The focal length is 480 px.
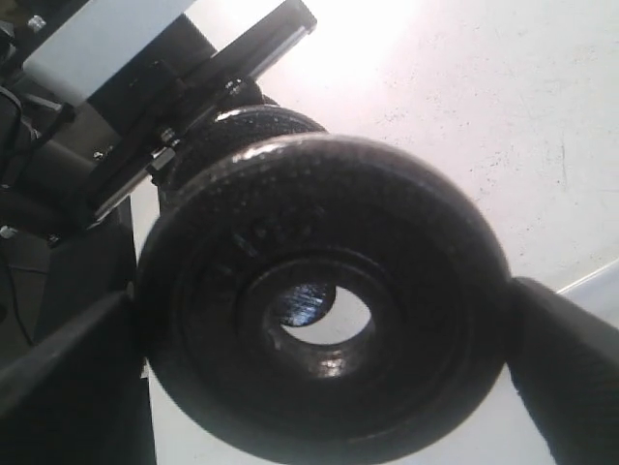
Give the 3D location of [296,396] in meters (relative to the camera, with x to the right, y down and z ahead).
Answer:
(-0.003, 0.040, 0.104)

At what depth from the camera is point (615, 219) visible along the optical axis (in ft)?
1.08

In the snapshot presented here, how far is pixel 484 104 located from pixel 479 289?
36.2 cm

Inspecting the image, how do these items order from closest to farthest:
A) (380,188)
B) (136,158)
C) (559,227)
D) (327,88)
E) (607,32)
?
(380,188), (136,158), (559,227), (607,32), (327,88)

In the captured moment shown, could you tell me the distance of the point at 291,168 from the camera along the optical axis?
0.299 feet

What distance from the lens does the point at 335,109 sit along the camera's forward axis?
0.49 meters

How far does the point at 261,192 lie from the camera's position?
0.09m

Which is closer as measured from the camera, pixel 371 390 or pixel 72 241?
pixel 371 390

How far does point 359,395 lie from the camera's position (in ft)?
0.34

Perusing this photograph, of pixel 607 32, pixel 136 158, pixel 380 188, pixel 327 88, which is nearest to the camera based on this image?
pixel 380 188

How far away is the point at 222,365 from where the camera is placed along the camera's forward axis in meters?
0.10

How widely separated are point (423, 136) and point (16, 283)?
409 millimetres

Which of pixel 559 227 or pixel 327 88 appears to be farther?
pixel 327 88

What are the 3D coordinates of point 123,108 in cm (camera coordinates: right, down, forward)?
(-10.4, -5.9, 27.0)

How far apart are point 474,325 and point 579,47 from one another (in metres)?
0.40

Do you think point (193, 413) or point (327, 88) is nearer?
point (193, 413)

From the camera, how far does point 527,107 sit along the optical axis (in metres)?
0.40

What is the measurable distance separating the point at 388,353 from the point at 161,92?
0.701 ft

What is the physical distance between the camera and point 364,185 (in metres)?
0.09

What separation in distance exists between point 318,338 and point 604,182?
23.8cm

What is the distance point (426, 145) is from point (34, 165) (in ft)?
1.08

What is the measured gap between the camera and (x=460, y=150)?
0.41 meters

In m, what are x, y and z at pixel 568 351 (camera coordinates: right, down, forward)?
(0.045, 0.024, 0.083)
